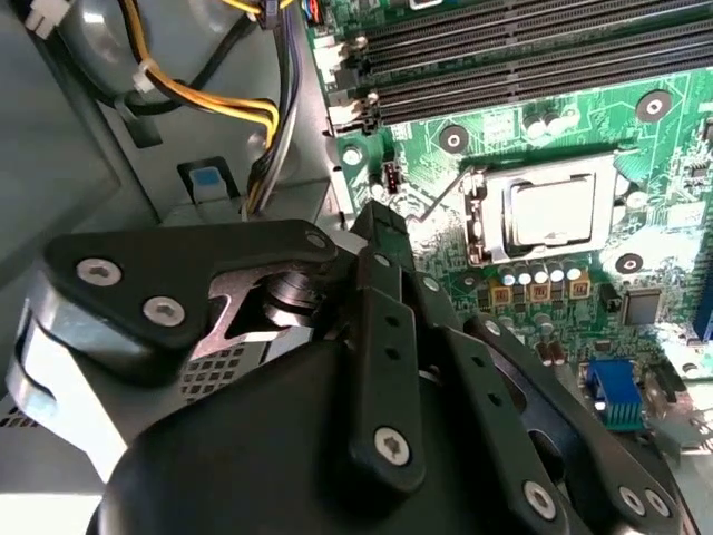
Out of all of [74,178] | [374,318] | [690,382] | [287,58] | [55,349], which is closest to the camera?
[55,349]

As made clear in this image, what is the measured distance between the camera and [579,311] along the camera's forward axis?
227mm

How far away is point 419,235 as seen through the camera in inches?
8.33

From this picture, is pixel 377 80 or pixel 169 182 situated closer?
pixel 377 80

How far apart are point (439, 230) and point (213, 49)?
0.125 m

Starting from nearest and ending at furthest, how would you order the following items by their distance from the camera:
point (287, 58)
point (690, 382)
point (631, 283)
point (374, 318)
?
point (374, 318) → point (287, 58) → point (631, 283) → point (690, 382)

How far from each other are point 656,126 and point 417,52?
98mm

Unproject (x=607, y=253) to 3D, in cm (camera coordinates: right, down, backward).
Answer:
(11.8, -0.5, -20.5)

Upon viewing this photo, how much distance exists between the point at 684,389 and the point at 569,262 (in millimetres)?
98

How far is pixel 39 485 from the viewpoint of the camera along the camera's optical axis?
0.102 m

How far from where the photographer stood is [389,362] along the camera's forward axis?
81 millimetres

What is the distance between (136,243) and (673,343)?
262 millimetres

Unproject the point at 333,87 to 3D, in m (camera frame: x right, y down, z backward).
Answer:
(-0.008, -0.064, -0.159)

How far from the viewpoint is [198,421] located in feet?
0.200

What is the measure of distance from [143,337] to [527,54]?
157mm

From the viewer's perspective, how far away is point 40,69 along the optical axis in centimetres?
17.2

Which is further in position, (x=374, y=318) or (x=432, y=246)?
(x=432, y=246)

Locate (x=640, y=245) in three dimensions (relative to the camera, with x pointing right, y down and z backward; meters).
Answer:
(0.130, -0.009, -0.201)

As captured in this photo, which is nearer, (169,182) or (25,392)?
(25,392)

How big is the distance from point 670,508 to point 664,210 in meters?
0.145

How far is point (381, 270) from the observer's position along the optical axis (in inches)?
4.59

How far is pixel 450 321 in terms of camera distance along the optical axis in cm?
11.5

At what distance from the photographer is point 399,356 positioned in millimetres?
84
